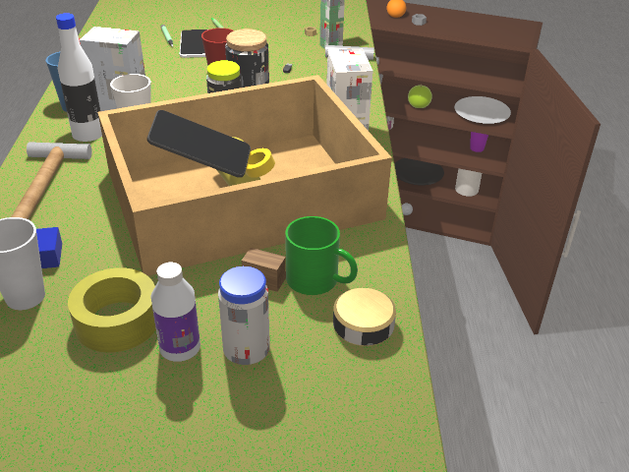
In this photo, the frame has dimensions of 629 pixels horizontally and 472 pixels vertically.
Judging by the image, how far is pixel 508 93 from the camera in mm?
2283

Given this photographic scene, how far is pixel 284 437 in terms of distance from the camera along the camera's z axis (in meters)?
0.870

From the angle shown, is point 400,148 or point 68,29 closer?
point 68,29

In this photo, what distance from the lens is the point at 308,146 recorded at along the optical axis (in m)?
1.377

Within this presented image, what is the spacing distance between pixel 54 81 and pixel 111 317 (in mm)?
667

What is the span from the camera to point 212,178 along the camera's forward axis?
4.221 ft

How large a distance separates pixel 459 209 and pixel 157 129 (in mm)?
1842

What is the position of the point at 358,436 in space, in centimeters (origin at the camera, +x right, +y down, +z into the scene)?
(5.2, 23.8, 87.3)

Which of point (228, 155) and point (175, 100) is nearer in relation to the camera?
point (228, 155)

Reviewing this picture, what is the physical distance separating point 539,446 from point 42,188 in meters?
1.454

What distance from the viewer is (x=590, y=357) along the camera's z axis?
2235 mm

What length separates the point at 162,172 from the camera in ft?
4.260

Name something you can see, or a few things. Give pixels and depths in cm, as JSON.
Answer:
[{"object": "can", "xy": [364, 317], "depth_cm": 98.0}]

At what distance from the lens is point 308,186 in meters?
1.103

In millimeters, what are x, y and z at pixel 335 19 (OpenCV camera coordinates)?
(48, -493, 1665)

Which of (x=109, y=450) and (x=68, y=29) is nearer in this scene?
(x=109, y=450)

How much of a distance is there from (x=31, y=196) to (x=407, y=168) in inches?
68.55

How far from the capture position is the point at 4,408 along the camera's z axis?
89.5 centimetres
